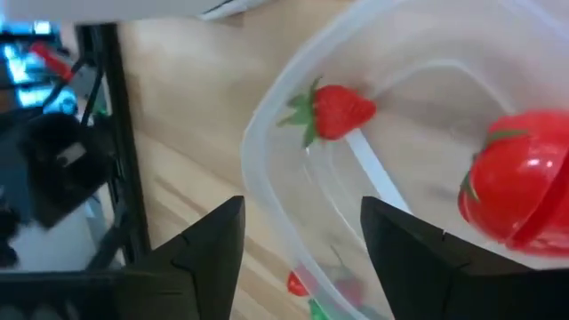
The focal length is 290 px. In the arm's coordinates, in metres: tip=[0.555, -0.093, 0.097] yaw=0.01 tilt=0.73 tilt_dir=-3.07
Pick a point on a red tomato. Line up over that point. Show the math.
Red tomato: at (521, 192)
Spot straight below the gripper: (401, 148)
Gap right in the picture: about 0.057 m
Gap up in the picture: about 0.011 m, ignoring height (the point only appears below the landing spot because of the viewpoint)
Picture right, in the arm's axes = (cos(yaw), sin(yaw)) = (cos(0.01), sin(0.01)) = (1.000, 0.010)
Picture up, in the arm's axes = (-sin(yaw), cos(yaw)) = (-0.010, 1.000)
Move = gap right * picture right + gap up * picture up = 0.057 * (1.000, 0.010) + 0.011 * (-0.010, 1.000) = (0.057, 0.012) m
Goal = tip + move = (0.555, -0.093) + (0.057, 0.012) = (0.612, -0.081) m
Length of the move = sqrt(0.057^2 + 0.012^2) = 0.058 m
Lined up before the move (within 0.02 m)? 0.058 >= 0.02, so no
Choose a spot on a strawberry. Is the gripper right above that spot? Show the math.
Strawberry: at (333, 112)
Spot straight below the gripper: (401, 148)
Gap right in the picture: about -0.031 m
Gap up in the picture: about 0.021 m
Picture right, in the arm's axes = (cos(yaw), sin(yaw)) = (cos(0.01), sin(0.01)) = (1.000, 0.010)
Picture up, in the arm's axes = (-sin(yaw), cos(yaw)) = (-0.010, 1.000)
Move = gap right * picture right + gap up * picture up = -0.031 * (1.000, 0.010) + 0.021 * (-0.010, 1.000) = (-0.031, 0.021) m
Goal = tip + move = (0.555, -0.093) + (-0.031, 0.021) = (0.524, -0.072) m
Length of the move = sqrt((-0.031)^2 + 0.021^2) = 0.037 m
Lined up (within 0.02 m)? 0.037 >= 0.02, so no
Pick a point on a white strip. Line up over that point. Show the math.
White strip: at (373, 173)
Spot straight below the gripper: (401, 148)
Gap right in the picture: about -0.014 m
Gap up in the picture: about -0.021 m
Picture right, in the arm's axes = (cos(yaw), sin(yaw)) = (cos(0.01), sin(0.01)) = (1.000, 0.010)
Picture up, in the arm's axes = (-sin(yaw), cos(yaw)) = (-0.010, 1.000)
Move = gap right * picture right + gap up * picture up = -0.014 * (1.000, 0.010) + (-0.021) * (-0.010, 1.000) = (-0.014, -0.021) m
Goal = tip + move = (0.555, -0.093) + (-0.014, -0.021) = (0.541, -0.114) m
Length of the move = sqrt((-0.014)^2 + (-0.021)^2) = 0.025 m
Lined up before the move (within 0.02 m)? 0.025 >= 0.02, so no
